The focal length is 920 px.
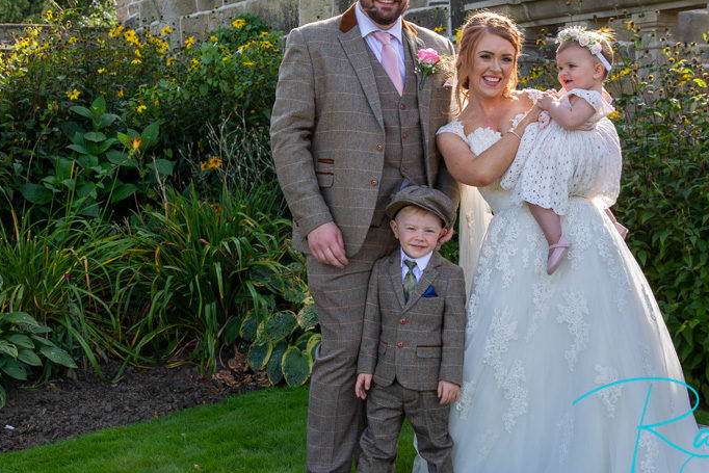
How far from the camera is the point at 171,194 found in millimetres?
5661

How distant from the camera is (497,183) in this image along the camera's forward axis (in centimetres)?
326

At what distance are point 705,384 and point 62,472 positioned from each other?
2756 mm

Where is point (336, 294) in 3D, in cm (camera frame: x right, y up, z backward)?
(-6, -20, -311)

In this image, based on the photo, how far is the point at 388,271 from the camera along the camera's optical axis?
3.11m

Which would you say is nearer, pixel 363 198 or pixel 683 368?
pixel 363 198

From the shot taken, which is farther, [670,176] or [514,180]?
[670,176]

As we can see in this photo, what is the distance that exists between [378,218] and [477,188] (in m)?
0.48

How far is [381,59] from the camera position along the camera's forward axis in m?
3.17

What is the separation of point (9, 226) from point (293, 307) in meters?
1.91

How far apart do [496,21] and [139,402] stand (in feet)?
8.61

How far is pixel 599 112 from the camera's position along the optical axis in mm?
3062

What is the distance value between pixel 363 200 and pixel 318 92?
40 cm

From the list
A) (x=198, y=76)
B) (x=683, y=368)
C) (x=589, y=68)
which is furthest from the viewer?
(x=198, y=76)

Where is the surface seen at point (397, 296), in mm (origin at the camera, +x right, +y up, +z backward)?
(145, -201, -3072)

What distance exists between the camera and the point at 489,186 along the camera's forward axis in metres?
3.29

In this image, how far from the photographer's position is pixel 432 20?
7052 mm

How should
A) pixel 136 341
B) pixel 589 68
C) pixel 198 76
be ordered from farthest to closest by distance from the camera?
1. pixel 198 76
2. pixel 136 341
3. pixel 589 68

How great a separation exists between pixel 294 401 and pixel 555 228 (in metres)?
1.90

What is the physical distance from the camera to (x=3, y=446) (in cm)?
413

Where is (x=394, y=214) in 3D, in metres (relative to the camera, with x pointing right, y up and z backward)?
(0.14, 0.07, -3.10)

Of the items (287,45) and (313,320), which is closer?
(287,45)

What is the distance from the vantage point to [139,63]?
713 cm
